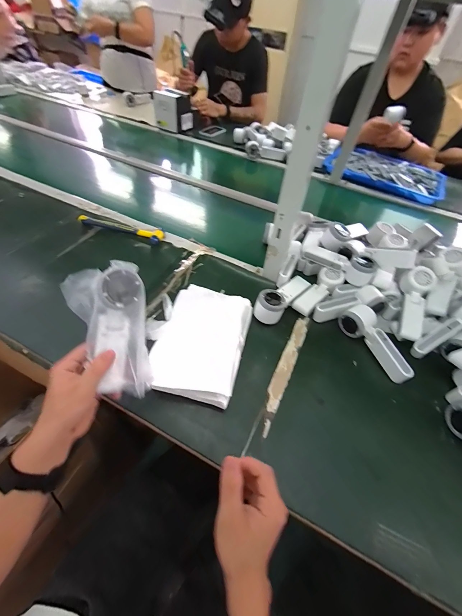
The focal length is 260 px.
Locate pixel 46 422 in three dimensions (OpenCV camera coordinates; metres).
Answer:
(-0.221, 0.137, 0.319)

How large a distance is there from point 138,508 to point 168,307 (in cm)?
40.5

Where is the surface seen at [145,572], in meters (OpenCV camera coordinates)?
(-0.144, 0.448, 0.452)

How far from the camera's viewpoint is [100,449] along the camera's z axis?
0.662m

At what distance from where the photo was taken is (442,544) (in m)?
0.367

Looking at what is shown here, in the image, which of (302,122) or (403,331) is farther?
(403,331)

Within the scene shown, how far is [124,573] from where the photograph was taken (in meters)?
0.453

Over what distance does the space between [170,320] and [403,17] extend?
1.039 m

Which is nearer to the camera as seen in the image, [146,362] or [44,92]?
[146,362]

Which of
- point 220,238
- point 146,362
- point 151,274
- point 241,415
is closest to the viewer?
point 146,362

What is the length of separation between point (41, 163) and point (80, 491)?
1.397 m

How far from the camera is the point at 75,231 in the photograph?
2.392ft

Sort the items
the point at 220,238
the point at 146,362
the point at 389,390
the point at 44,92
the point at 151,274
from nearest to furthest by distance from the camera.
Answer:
the point at 146,362, the point at 389,390, the point at 151,274, the point at 44,92, the point at 220,238

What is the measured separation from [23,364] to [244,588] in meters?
0.746

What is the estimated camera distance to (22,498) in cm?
35.1

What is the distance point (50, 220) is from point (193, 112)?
3.085 ft

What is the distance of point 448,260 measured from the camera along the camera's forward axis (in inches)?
22.62

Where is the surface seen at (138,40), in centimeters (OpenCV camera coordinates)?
(-50.0, -144.5, 141.0)

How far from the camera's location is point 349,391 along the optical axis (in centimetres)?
55.7

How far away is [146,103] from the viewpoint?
1485 mm

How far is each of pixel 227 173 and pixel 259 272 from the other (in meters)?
0.872

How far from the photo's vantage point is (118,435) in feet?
2.232
